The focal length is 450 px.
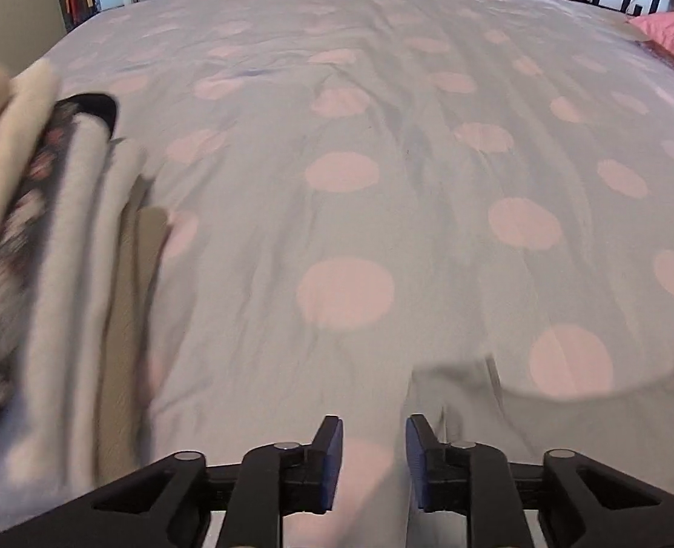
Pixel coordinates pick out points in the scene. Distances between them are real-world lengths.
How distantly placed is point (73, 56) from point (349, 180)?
2.550ft

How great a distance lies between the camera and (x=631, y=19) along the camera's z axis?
0.775 meters

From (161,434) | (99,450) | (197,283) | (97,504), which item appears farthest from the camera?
(197,283)

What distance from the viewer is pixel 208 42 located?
68.9 centimetres

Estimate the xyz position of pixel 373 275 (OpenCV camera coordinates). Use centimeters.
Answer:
(2.7, 0.1, 33.5)

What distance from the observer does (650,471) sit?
0.735 ft

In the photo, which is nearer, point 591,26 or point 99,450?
point 99,450

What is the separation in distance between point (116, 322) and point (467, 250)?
26.6 centimetres

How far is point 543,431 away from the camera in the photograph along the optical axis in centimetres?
25.0

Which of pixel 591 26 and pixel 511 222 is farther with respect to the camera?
pixel 591 26

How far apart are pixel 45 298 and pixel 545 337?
0.318 meters

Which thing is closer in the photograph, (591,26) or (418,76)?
(418,76)

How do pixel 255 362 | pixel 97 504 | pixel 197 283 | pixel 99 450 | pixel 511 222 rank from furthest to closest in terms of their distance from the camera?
pixel 511 222, pixel 197 283, pixel 255 362, pixel 99 450, pixel 97 504

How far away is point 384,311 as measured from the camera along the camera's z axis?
0.313 metres

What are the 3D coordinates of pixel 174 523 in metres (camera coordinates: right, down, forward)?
(-0.029, 0.042, 0.066)

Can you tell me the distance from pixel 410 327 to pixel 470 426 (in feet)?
0.264

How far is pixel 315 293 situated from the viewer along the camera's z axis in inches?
12.79

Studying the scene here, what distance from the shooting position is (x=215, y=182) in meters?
0.417

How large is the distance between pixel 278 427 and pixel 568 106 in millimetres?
552

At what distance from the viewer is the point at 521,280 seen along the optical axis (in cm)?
33.2

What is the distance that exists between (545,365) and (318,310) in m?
0.163

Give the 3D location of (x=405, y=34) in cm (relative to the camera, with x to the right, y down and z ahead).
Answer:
(10.6, -40.8, 68.3)

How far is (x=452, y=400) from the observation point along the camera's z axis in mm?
268
